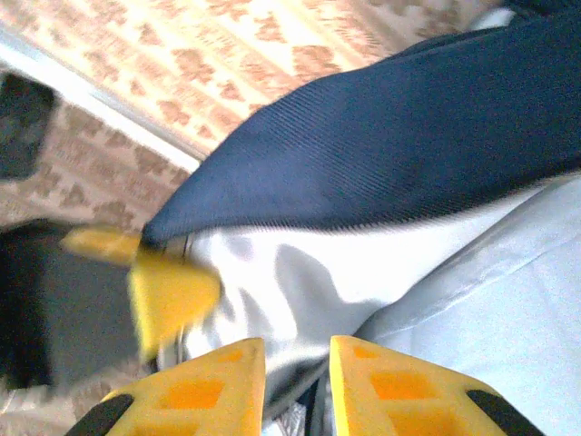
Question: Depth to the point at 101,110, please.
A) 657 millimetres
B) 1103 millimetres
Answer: A

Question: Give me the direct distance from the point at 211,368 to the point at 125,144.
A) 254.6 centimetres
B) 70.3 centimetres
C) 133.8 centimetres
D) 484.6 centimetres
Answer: B

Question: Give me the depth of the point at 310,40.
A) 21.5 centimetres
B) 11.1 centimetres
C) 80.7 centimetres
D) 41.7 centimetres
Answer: D

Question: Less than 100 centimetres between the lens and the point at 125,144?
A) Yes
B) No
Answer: A

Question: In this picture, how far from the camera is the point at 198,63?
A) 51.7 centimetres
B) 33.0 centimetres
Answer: A

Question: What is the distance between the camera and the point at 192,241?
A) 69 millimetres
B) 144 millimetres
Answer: B

